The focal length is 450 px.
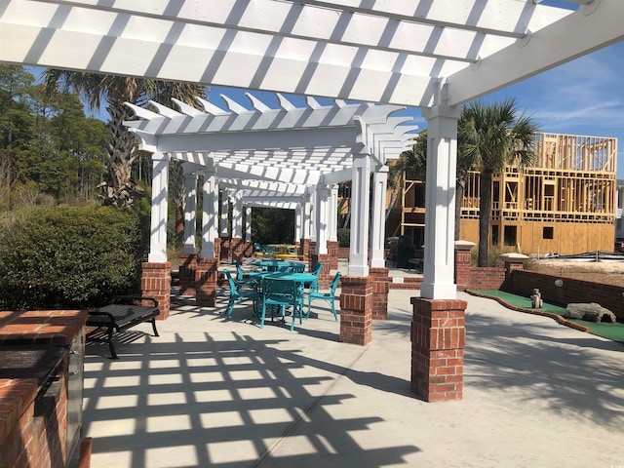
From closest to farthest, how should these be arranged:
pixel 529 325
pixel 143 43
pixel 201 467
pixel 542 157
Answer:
pixel 201 467, pixel 143 43, pixel 529 325, pixel 542 157

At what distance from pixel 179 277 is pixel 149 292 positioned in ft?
10.0

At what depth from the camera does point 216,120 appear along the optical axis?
754cm

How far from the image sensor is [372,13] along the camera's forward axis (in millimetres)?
3189

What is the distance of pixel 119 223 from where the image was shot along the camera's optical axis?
25.5 feet

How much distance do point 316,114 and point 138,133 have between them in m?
3.39

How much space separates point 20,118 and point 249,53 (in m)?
30.4

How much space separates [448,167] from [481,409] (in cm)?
231

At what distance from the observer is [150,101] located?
7242 millimetres

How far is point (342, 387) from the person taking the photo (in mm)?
4660

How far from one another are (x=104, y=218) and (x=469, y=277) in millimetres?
10522

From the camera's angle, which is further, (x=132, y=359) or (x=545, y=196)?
(x=545, y=196)

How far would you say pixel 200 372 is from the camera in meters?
4.96

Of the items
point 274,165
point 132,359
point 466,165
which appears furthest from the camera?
point 466,165

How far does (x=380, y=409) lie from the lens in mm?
4070

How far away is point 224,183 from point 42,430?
582 inches

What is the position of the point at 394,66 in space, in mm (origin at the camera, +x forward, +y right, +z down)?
(4504, 820, -1664)

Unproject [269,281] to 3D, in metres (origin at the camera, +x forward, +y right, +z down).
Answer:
(7.74, -0.73, 0.81)

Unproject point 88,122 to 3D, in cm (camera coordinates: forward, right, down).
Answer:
(3553, -1756, -876)

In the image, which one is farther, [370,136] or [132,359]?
[370,136]

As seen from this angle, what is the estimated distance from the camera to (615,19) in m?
2.79

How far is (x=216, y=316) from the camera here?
8.38 m

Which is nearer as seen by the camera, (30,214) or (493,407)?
(493,407)
